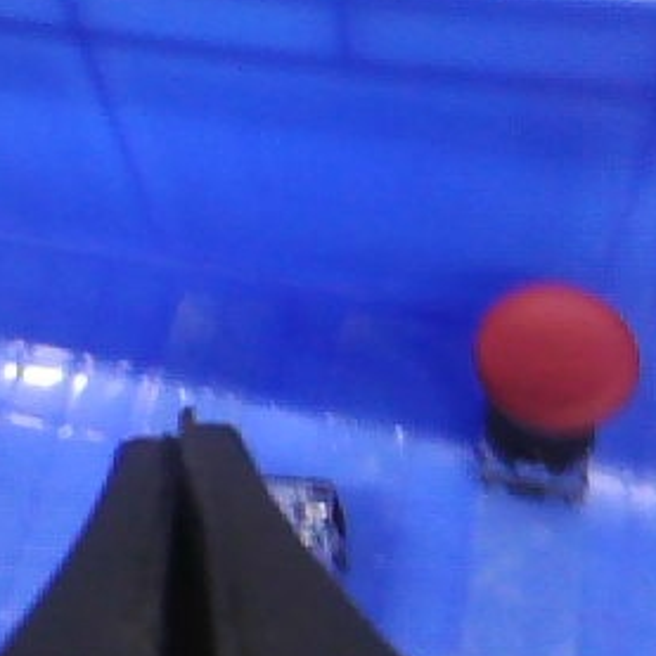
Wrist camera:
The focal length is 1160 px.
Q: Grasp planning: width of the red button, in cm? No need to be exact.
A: Around 4 cm
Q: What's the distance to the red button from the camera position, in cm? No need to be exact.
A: Around 29 cm
